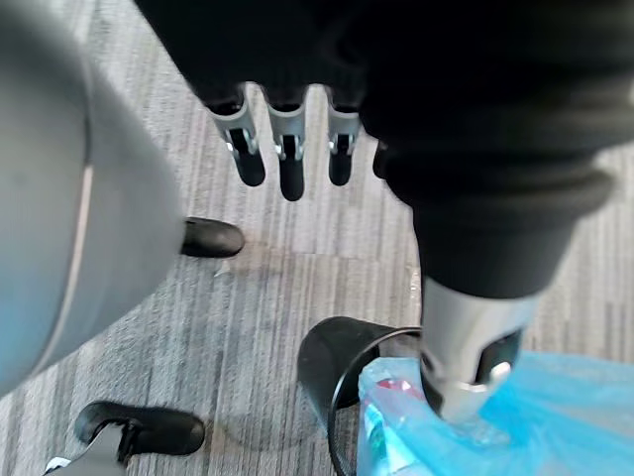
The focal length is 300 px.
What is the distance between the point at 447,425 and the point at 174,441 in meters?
0.463

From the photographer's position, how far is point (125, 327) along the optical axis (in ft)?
1.606

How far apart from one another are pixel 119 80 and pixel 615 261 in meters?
1.364

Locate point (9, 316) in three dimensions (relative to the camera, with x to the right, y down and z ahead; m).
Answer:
(-0.134, 0.029, 0.125)

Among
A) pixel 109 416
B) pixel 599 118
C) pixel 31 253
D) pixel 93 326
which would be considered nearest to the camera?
pixel 599 118

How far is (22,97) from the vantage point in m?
0.116

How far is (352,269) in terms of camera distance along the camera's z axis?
2.075ft

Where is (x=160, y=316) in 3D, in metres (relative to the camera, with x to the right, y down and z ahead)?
(-0.280, 0.117, 0.507)

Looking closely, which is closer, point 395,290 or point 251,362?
point 251,362

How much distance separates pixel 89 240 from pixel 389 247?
575mm

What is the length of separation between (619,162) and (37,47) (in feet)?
4.587

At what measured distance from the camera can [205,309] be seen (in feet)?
1.742

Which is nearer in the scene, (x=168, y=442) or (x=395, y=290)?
(x=168, y=442)

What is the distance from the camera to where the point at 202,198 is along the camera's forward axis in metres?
0.538

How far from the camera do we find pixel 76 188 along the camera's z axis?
14.4 centimetres

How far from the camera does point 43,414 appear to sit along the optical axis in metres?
0.450

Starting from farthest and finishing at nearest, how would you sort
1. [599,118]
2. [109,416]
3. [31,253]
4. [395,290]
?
[395,290] > [109,416] > [31,253] > [599,118]

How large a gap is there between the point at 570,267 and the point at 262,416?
2.979 feet

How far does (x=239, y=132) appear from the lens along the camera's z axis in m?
0.136

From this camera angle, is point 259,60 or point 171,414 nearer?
point 259,60

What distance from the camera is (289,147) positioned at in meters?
0.153

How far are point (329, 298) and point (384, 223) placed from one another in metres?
0.208

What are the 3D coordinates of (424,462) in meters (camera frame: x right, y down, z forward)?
(0.070, 0.155, 0.219)
